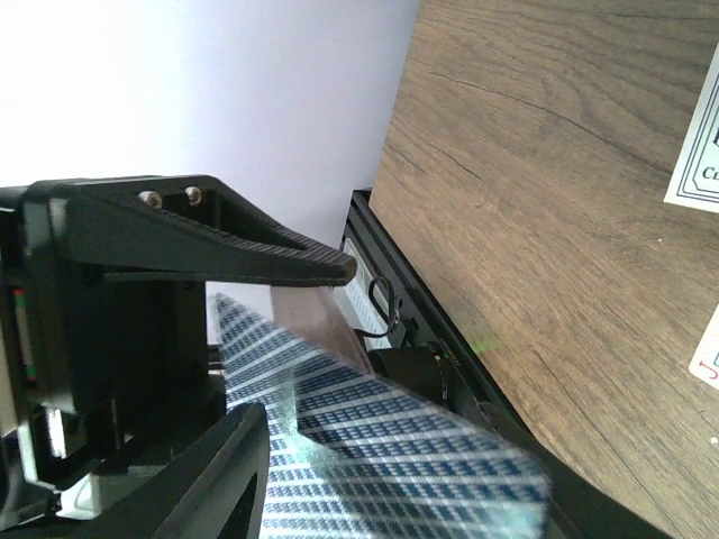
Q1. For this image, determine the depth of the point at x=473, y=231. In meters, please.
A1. 0.358 meters

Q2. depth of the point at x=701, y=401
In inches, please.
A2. 7.9 inches

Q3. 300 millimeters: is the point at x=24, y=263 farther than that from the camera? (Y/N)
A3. N

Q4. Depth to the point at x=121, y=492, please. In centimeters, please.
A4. 13.8 centimeters

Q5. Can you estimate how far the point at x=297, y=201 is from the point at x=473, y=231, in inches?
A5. 11.8 inches

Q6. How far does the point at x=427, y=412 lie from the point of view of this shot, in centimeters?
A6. 7.0 centimeters

